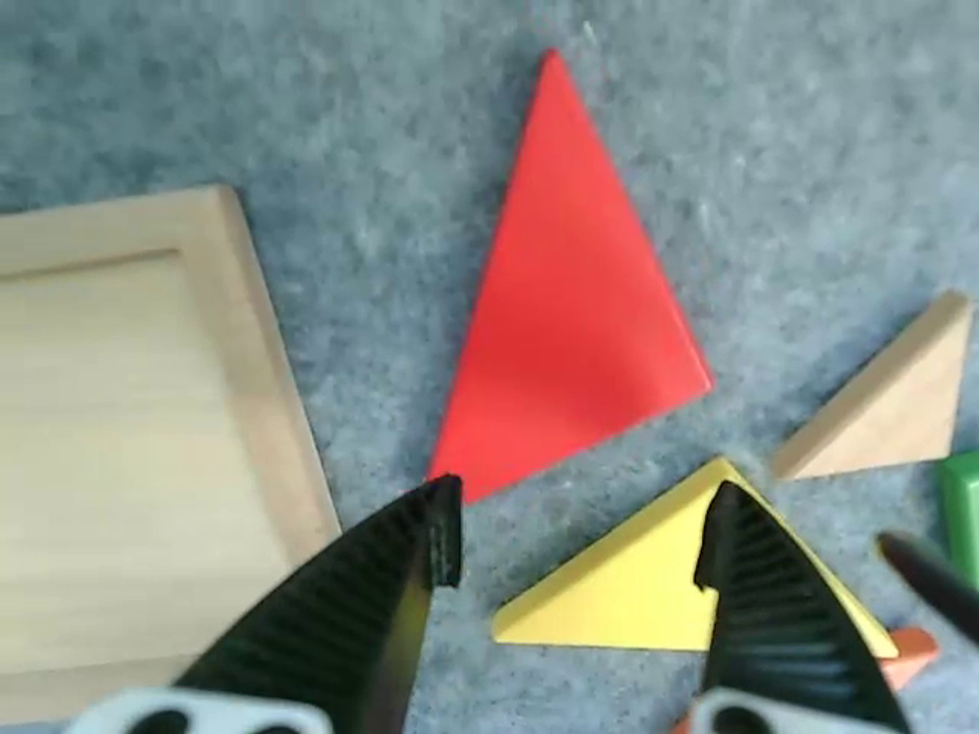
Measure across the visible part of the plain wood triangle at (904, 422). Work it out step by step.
True size ≈ 2.4 cm
Edge pixels: (858, 373), (938, 458)
Size in pixels = √((938 − 858)² + (458 − 373)²) = 117 px
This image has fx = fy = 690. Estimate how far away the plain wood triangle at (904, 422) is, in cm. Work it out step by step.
Depth = focal length × true size / size in pixels = 690 × 2.4 / 117 = 14.2 cm
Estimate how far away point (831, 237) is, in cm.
13.0
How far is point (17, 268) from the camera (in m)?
0.127
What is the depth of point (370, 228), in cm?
13.1
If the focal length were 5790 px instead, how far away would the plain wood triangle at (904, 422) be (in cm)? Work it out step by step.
Depth = focal length × true size / size in pixels = 5790 × 2.4 / 117 = 118.8 cm
